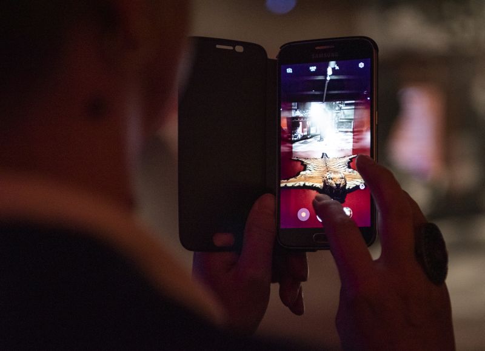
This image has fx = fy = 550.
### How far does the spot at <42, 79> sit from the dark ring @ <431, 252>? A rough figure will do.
0.25 m.

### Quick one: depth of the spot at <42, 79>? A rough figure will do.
0.27 m.

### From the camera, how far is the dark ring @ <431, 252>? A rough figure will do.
0.35 m.

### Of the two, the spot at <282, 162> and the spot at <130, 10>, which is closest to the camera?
The spot at <130, 10>.

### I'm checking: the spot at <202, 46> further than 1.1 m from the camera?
No.

